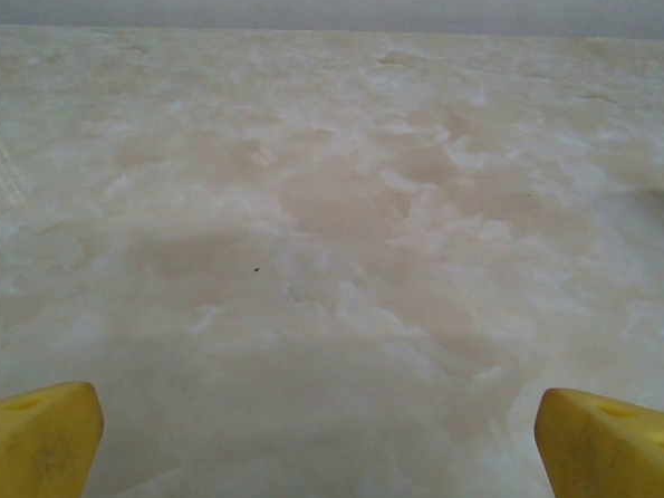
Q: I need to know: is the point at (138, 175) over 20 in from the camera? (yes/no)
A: No
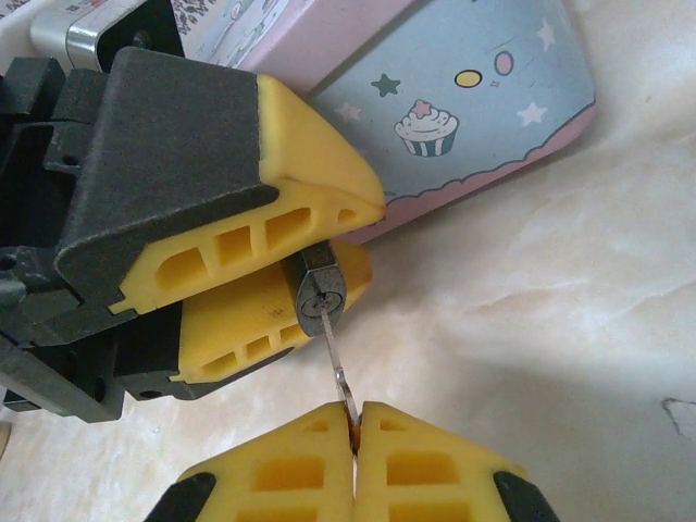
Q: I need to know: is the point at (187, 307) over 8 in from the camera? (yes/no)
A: No
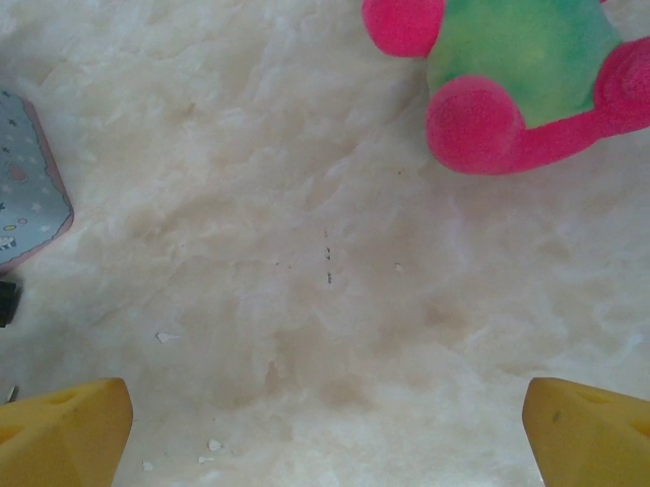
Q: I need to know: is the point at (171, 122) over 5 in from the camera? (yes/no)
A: Yes
